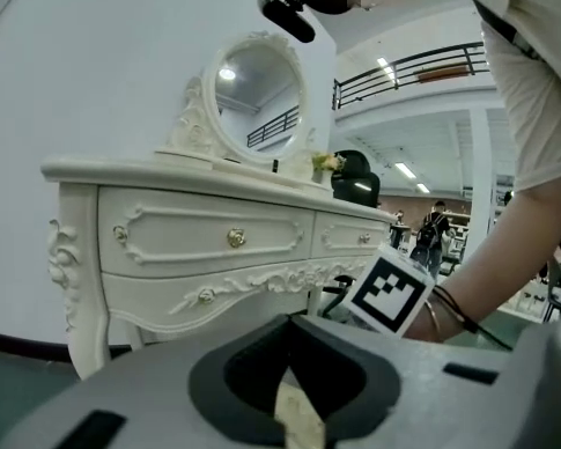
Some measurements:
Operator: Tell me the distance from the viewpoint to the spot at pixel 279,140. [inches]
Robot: 31.9
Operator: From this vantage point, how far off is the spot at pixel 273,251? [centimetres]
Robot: 34.6
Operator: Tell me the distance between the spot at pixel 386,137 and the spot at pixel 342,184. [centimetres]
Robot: 320.8
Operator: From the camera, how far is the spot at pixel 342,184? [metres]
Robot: 1.029
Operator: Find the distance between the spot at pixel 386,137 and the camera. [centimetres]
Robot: 309.6
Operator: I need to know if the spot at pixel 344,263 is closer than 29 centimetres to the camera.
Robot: no
